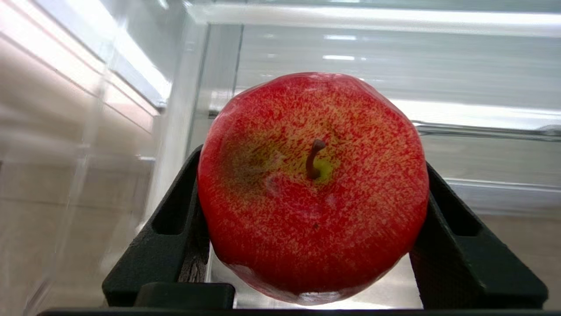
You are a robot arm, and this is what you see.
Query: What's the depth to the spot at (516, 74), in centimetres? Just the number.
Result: 28.3
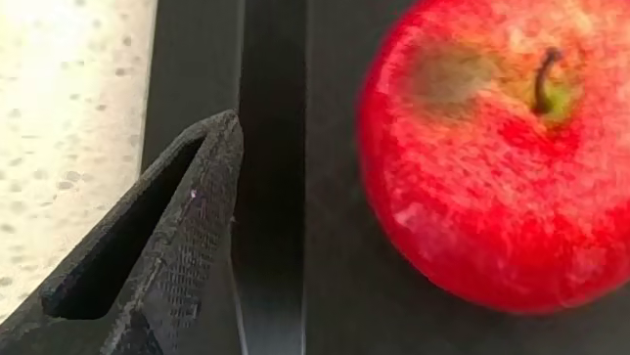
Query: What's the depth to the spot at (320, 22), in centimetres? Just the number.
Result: 21.3
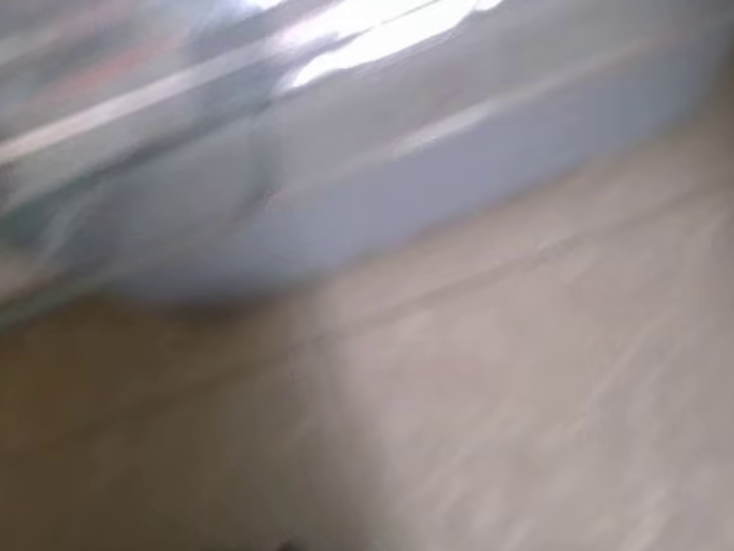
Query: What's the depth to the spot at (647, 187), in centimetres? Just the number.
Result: 114.8
